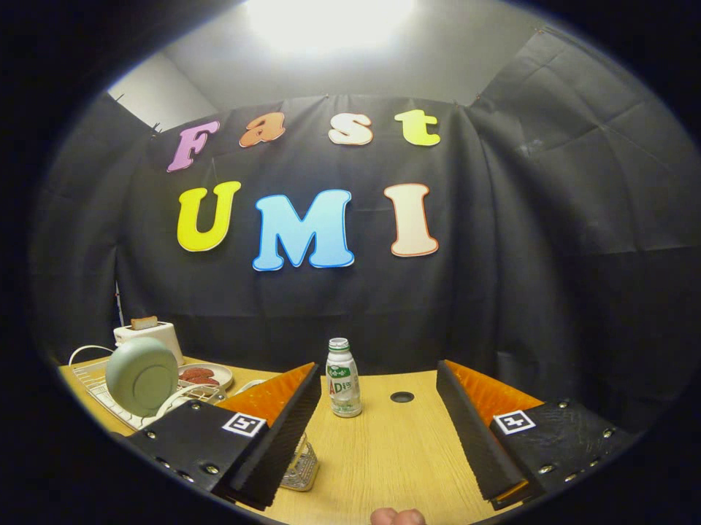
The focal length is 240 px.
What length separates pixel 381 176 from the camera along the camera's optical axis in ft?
2.68

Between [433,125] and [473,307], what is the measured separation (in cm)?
90.2

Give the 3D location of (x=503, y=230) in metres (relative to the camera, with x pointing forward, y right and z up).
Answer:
(0.698, 0.521, 0.136)

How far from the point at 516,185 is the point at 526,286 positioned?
40.1cm

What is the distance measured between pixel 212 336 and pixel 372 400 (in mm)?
629

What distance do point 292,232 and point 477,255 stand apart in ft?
2.11

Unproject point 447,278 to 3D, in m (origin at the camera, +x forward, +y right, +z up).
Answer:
(0.749, 0.323, -0.062)

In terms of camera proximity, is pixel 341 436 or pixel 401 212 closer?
pixel 341 436

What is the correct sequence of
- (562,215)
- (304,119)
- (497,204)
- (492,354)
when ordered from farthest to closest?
(304,119)
(497,204)
(492,354)
(562,215)

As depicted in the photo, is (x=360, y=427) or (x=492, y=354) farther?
(x=492, y=354)

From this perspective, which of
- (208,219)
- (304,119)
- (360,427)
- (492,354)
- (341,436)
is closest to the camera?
(341,436)

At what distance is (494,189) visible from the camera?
28.91 inches

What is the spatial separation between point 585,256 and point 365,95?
119.0cm

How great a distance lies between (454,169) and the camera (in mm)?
801

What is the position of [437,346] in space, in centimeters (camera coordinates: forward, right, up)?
(72.3, 28.8, -32.8)

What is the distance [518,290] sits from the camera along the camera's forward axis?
62.0 centimetres

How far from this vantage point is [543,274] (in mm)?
535

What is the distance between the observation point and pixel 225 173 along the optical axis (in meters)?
0.83

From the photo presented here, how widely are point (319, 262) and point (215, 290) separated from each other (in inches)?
16.08

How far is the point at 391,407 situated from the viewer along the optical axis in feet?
1.38

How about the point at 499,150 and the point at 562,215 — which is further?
the point at 499,150

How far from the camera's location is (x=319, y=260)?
777mm

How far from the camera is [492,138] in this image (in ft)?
2.36
